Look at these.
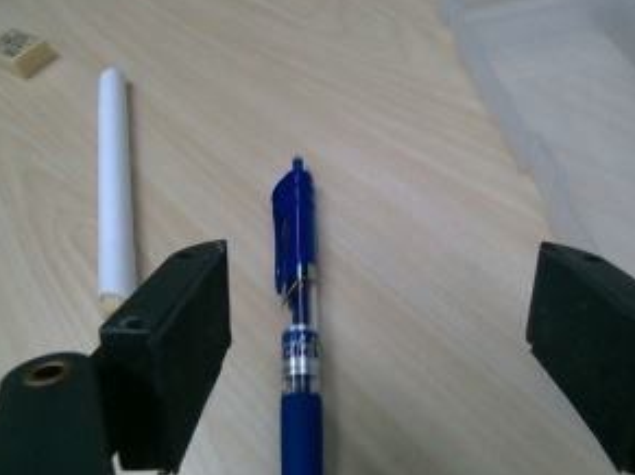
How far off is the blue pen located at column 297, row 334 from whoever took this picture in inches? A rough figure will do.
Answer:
6 inches.
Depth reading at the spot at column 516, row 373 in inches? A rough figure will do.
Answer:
5 inches.
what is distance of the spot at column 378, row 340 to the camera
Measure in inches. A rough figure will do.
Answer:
6 inches.
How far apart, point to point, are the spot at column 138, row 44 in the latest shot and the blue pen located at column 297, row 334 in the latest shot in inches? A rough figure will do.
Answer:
8 inches.
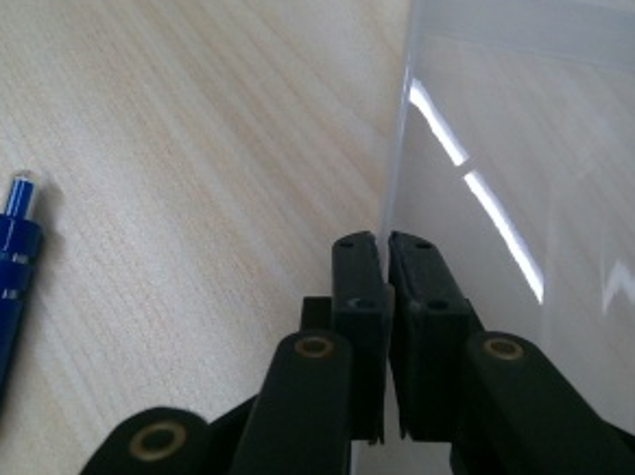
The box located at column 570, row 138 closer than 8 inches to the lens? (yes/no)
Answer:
Yes.
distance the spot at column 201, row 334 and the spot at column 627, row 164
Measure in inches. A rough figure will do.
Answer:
5 inches.
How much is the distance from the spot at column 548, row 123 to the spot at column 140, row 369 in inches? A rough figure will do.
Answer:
5 inches.
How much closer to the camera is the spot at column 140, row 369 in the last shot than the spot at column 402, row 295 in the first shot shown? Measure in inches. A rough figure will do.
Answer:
2 inches.
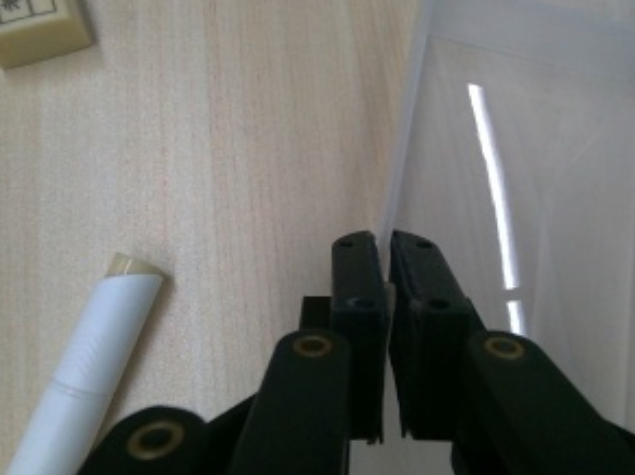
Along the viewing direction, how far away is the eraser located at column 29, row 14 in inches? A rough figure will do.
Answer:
4 inches.
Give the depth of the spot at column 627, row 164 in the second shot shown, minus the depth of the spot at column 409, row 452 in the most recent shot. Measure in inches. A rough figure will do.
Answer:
1 inch.
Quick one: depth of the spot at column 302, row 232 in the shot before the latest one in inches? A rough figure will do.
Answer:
5 inches.
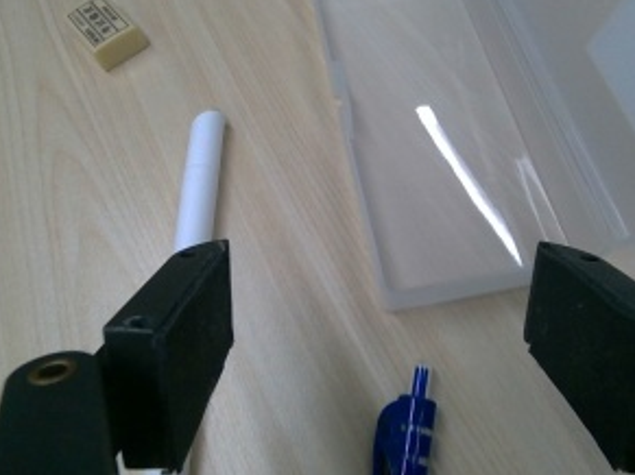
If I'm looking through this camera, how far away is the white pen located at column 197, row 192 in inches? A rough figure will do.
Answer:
7 inches.
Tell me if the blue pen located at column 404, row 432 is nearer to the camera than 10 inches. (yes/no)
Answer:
Yes.
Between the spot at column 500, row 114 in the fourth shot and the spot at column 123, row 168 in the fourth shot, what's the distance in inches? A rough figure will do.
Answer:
6 inches.
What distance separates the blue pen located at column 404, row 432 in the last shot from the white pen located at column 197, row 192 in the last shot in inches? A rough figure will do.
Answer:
4 inches.
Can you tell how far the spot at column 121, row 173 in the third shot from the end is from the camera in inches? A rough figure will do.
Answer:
5 inches.
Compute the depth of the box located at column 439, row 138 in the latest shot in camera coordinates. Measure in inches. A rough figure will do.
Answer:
7 inches.
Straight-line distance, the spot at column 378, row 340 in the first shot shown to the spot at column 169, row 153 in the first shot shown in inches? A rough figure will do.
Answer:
5 inches.
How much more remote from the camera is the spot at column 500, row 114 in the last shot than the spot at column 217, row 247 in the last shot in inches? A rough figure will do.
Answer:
4 inches.
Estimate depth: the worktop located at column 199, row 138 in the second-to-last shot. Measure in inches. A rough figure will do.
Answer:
5 inches.
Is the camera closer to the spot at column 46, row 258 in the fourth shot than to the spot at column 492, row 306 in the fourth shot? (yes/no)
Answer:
No.
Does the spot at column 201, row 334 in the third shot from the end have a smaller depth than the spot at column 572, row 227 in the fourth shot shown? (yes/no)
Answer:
Yes.
